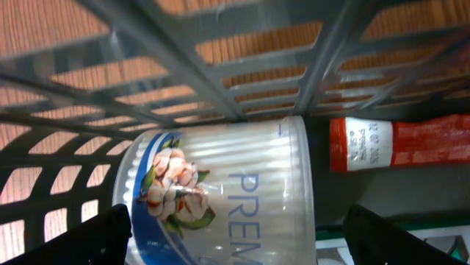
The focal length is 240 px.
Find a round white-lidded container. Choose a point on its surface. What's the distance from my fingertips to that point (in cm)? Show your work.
Where the fingertips would meet: pixel (234, 217), depth ~ 9.5 cm
Round white-lidded container: pixel (214, 188), depth ~ 9.2 cm
Forward = object depth - fingertip depth = 9.2 - 9.5 = -0.3 cm
Right of the fingertips ~ -0.8 cm
Down from the fingertips ~ -1.2 cm
Distance = sqrt(forward**2 + right**2 + down**2) = sqrt((-0.3)**2 + (-0.8)**2 + (-1.2)**2) = 1.5 cm
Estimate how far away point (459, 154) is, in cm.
14.0
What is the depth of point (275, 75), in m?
0.073
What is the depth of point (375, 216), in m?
0.079
